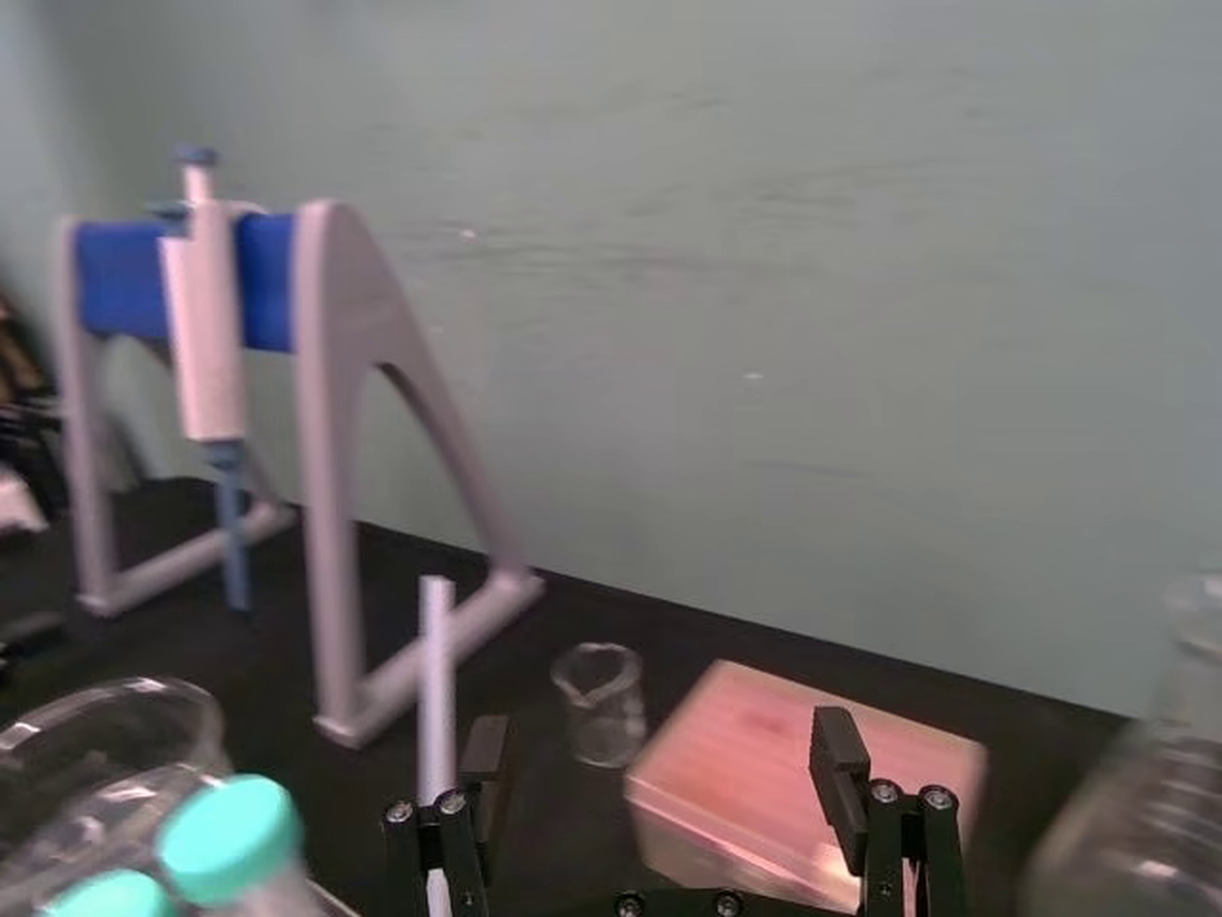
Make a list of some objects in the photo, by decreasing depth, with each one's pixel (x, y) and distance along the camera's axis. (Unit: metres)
- small glass beaker: [598, 682], 0.392 m
- tube with teal cap: [197, 243], 0.368 m
- pipette stand: [316, 285], 0.348 m
- pink transparent box: [724, 793], 0.293 m
- clear glass beaker: [88, 778], 0.288 m
- clear glass beaker: [1142, 835], 0.227 m
- tube with teal cap: [233, 849], 0.208 m

